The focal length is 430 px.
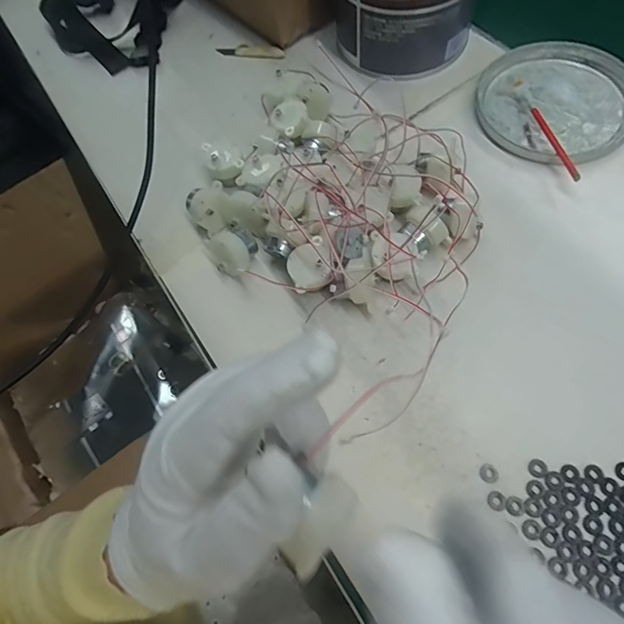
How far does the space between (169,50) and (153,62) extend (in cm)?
2.4

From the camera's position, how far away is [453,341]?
0.975 feet

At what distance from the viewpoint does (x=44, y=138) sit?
1.33 m

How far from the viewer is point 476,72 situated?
1.316 ft

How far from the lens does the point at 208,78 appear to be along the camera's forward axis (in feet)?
1.42

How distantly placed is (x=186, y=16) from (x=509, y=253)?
0.44 meters

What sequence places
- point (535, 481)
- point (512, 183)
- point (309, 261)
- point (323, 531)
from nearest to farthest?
point (323, 531), point (535, 481), point (309, 261), point (512, 183)

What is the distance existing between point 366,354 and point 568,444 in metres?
0.14

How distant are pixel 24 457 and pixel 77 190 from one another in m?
0.39

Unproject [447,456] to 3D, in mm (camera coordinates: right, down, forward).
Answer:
(85, 91, 268)

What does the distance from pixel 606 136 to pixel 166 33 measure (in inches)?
17.77

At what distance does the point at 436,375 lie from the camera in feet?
0.94

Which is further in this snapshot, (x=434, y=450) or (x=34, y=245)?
(x=34, y=245)

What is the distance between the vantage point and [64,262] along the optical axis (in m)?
0.66

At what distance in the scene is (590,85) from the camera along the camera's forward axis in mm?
380

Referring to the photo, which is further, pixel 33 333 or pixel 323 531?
pixel 33 333

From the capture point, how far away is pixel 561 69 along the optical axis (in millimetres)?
391

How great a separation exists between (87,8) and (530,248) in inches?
21.81

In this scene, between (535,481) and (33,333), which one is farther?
(33,333)

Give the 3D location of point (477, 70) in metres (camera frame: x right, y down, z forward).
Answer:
(0.156, -0.229, 0.403)

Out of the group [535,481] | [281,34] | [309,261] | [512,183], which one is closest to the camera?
[535,481]

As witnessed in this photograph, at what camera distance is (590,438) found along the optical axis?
0.865 ft

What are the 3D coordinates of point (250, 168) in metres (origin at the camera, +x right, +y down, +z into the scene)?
(-0.050, -0.118, 0.351)
